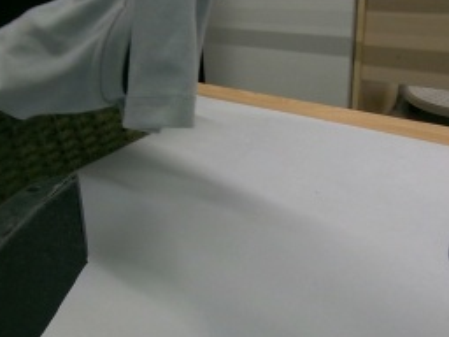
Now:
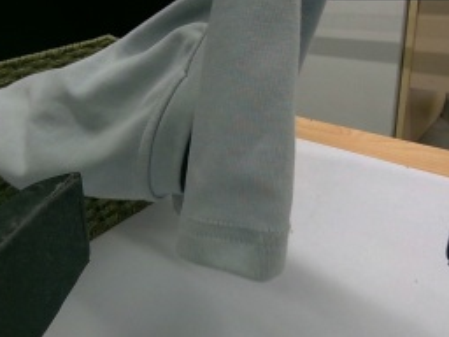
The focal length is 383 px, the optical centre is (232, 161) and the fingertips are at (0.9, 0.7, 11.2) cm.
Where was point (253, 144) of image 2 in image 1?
[167, 40]
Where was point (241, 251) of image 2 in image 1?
[162, 111]
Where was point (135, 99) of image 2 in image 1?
[88, 29]
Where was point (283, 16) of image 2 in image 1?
out of view
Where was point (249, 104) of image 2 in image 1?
[164, 14]
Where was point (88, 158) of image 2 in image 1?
[53, 74]
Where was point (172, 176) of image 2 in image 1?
[117, 81]
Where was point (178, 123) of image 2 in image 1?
[120, 40]
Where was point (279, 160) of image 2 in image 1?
[184, 49]
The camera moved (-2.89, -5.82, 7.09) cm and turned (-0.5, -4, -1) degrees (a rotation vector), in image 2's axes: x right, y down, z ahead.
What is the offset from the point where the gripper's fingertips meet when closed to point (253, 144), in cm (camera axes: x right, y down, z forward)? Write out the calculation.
Match in image 1: (167, 40)
Lens distortion: small
Without the rotation = (167, 40) rotated by (0.5, 4, 1) degrees = (196, 37)
Parallax in y = 37 - 144 = -107 px
Pixels from centre = 37 - 161 = -124 px
Depth = (focal length · move down - pixels from centre · move ahead) / parallax = (383 · (-5.82) - (-124) · 7.09) / (-107) = (-2229.06 - (-879.16)) / (-107) = -1349.9 / (-107) = 12.6 cm
Right of the camera = (x - centre x) · depth / focal length = (253 - 232) · 12.6 / 383 = 0.7 cm
Down from the camera = (y - centre y) · depth / focal length = (144 - 161) · 12.6 / 383 = -0.6 cm
Offset = (right, down, depth) - fingertips = (0.7, -0.6, 12.6) - (0.9, 0.7, 11.2) = (-0.2, -1.3, 1.4) cm
If I closed now, would that point be between the fingertips? no
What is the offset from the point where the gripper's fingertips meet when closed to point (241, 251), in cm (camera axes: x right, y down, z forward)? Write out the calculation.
Match in image 1: (162, 111)
Lens distortion: small
Without the rotation = (162, 111) rotated by (0.5, 4, 1) degrees = (190, 107)
Parallax in y = 107 - 251 = -144 px
Pixels from centre = 107 - 161 = -54 px
Depth = (focal length · move down - pixels from centre · move ahead) / parallax = (383 · (-5.82) - (-54) · 7.09) / (-144) = (-2229.06 - (-382.86)) / (-144) = -1846.2 / (-144) = 12.8 cm
Right of the camera = (x - centre x) · depth / focal length = (241 - 232) · 12.8 / 383 = 0.3 cm
Down from the camera = (y - centre y) · depth / focal length = (251 - 161) · 12.8 / 383 = 3.0 cm
Offset = (right, down, depth) - fingertips = (0.3, 3.0, 12.8) - (0.9, 0.7, 11.2) = (-0.6, 2.3, 1.6) cm
If I closed now, would that point be between the fingertips? no
